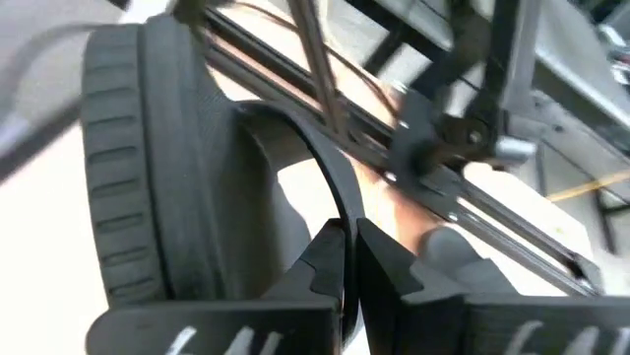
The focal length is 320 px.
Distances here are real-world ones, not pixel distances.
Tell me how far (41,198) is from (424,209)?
0.42m

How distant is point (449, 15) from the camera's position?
2.055ft

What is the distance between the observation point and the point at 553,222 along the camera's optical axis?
1.923ft

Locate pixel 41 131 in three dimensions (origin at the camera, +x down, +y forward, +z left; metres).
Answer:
(-0.039, 0.272, 0.241)

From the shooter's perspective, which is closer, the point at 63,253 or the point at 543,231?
the point at 63,253

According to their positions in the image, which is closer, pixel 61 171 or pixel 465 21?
pixel 61 171

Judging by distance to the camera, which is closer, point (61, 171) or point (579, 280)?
point (61, 171)

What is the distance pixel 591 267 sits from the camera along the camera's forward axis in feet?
1.75

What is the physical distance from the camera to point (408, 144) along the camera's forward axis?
17.94 inches

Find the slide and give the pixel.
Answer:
[345, 195]

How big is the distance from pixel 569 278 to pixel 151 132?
0.64 m

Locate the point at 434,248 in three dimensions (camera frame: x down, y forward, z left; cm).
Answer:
(8.6, 38.9, -13.9)

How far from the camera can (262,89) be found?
39.7 centimetres

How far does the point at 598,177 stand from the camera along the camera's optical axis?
9.399 feet

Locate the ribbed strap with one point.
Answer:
(129,157)

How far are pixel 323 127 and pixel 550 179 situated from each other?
107.47 inches

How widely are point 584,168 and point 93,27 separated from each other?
3.52 metres

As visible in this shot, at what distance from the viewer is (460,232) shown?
45.6 cm

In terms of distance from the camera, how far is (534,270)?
493 millimetres
